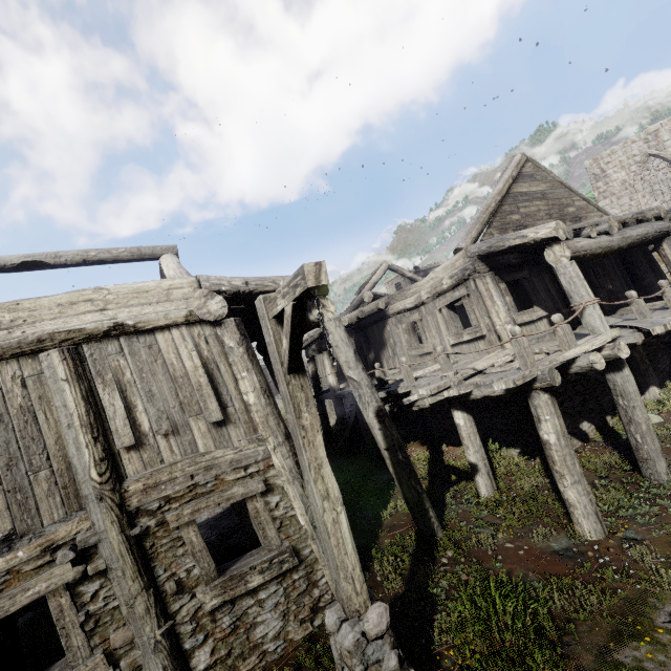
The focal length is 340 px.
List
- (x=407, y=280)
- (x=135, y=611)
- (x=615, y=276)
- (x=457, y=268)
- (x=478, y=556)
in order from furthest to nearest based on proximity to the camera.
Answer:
(x=407, y=280)
(x=615, y=276)
(x=457, y=268)
(x=478, y=556)
(x=135, y=611)

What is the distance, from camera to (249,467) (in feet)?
17.6

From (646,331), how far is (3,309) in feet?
36.2

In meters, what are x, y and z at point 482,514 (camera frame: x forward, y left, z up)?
(6.84, -3.00, -3.65)

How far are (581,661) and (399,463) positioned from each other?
3320 mm

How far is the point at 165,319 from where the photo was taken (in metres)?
5.37

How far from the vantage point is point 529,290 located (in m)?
9.77

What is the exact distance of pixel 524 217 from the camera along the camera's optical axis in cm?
1105

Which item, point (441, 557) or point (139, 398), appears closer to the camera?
point (139, 398)

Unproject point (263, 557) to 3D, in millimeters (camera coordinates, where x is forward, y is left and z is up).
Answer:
(5086, 1089, -3361)

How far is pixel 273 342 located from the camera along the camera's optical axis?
12.1 feet

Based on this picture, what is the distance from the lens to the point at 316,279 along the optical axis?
8.68 feet

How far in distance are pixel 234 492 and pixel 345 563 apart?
223cm

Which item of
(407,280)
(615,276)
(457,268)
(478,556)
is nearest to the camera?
(478,556)

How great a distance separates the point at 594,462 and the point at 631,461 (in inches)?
25.8

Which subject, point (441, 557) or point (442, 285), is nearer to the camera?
point (441, 557)

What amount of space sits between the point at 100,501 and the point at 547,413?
6.87 metres

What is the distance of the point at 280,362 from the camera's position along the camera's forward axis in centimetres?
368

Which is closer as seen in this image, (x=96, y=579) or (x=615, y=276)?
(x=96, y=579)

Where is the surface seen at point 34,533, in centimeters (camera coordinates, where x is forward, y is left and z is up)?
(416, 374, -245)

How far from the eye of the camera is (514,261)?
9.84 meters

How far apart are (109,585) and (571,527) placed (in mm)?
7104

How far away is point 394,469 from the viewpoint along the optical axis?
6.48m
